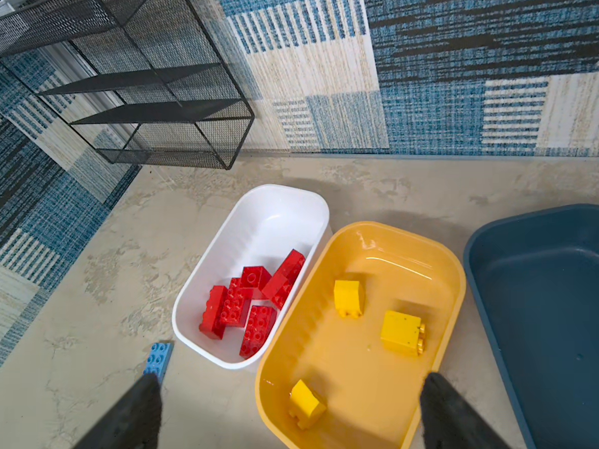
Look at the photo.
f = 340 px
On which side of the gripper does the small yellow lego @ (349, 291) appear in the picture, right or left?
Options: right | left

right

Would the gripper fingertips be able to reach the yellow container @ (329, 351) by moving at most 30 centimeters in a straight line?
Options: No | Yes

No

